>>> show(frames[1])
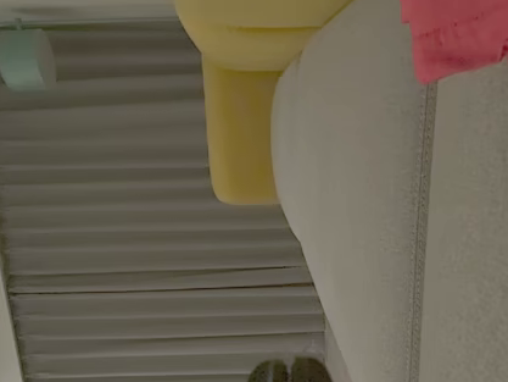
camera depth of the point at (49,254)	3.80 m
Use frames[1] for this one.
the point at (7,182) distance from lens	3.74 m
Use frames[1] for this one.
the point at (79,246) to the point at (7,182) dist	0.55 m
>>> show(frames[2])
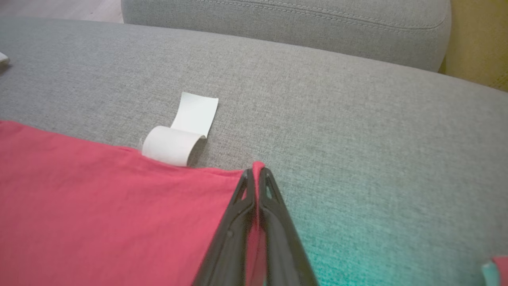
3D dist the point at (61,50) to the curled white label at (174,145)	0.18 m
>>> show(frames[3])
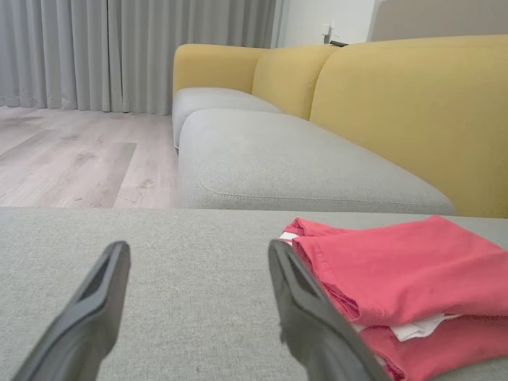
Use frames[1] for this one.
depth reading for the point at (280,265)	3.81 m
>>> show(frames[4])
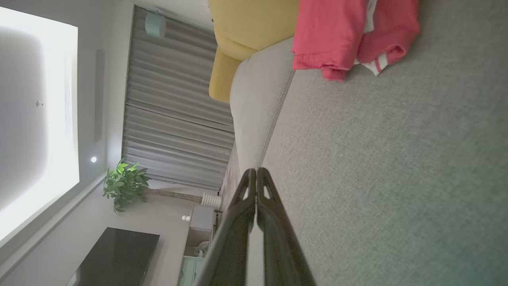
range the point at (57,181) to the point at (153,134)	1.56 m
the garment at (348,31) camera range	0.15 m
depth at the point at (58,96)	2.26 m
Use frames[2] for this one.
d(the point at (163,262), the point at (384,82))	0.19 m
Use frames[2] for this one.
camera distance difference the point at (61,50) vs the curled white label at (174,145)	0.07 m
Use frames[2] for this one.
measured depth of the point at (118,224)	0.10 m
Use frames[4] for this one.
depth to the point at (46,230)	2.30 m
